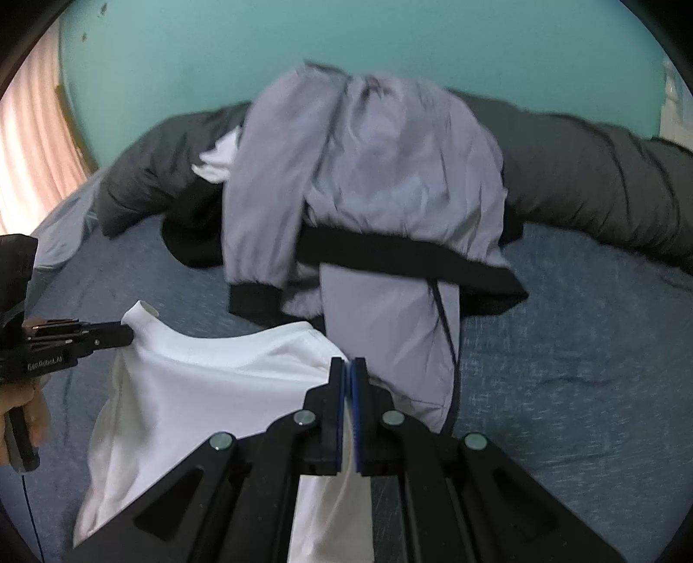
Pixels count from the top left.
What depth would a depth sensor at the camera report for point 213,291?
33.7 cm.
Depth check: which is nearer the camera, point 356,318 or point 515,134?
Should be point 356,318.
What depth does the camera see point 369,336 at?
It's about 21.0 cm away.
What is the distance between the camera and point 306,138?
Roughly 25.9 cm from the viewpoint.
Please tell me the depth of point 162,260 as seen from the camera.
41.0 cm from the camera.
